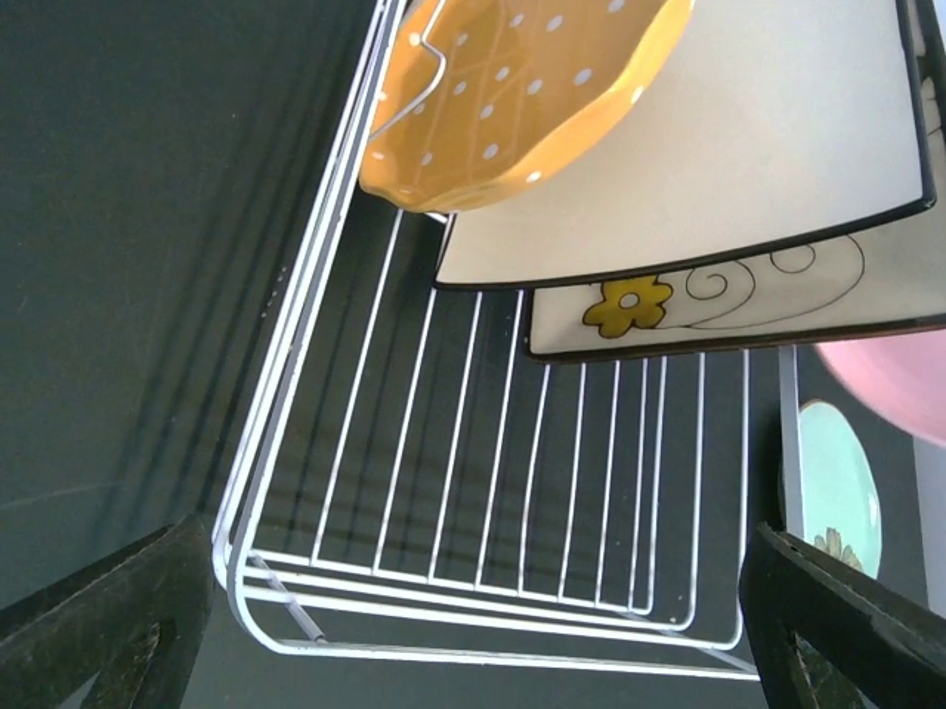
To be in the horizontal centre of the wrist-camera image, the yellow flower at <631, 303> would need to be nudged to the left.
To align with the gripper, the dark-looking flowered square plate at <875, 281> must be shifted in the image frame to the left.
Best lateral move for the gripper to line up with the plain pale square plate at <773, 136>: right.
Taking the small orange dotted plate at <500, 89> as reference, the plain pale square plate at <773, 136> appears on the right side in the photo.
For the yellow flower versus the small orange dotted plate at <500, 89> in the camera frame, the vertical direction is down.
Vertical direction in the photo, the yellow flower to the plain pale square plate at <773, 136>: up.
The way the small orange dotted plate at <500, 89> must go, vertically in the frame, to land at the dark-looking flowered square plate at <875, 281> is down.
